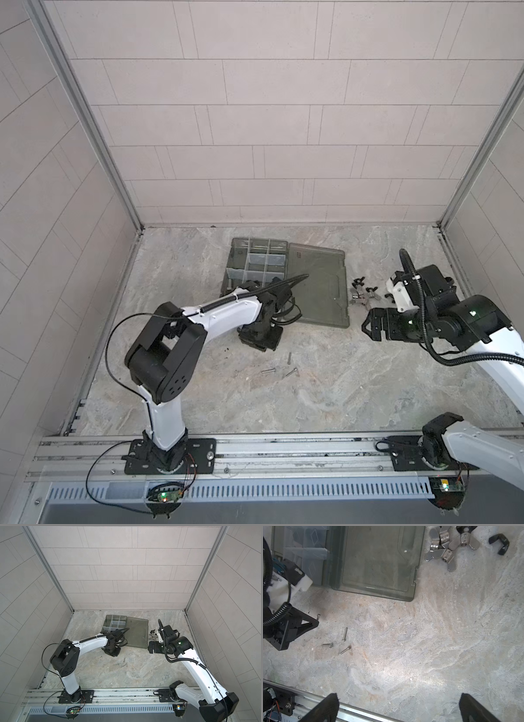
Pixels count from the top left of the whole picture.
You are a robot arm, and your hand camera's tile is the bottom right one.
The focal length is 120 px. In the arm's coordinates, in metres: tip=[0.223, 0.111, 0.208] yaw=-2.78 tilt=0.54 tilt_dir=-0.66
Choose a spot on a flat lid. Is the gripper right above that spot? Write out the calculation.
Flat lid: pixel (377, 548)
Where the gripper would land: (423, 650)
Error right in the picture ~ -0.111 m
Error up in the picture ~ 0.230 m
Picture right, in the arm's axes = (cos(yaw), sin(yaw)) = (cos(-2.78), sin(-2.78)) = (-0.935, -0.354)
Picture up, in the arm's axes = (-sin(yaw), cos(yaw)) = (0.354, -0.935)
Move = error right * picture right + error up * picture up = -0.111 * (-0.935, -0.354) + 0.230 * (0.354, -0.935) = (0.185, -0.176) m
New position = tip + move = (0.223, 0.111) + (0.185, -0.176) = (0.408, -0.065) m
Length of the move = sqrt(0.185**2 + (-0.176)**2) = 0.255 m
Lined up (within 0.02 m)? 0.255 >= 0.02, so no
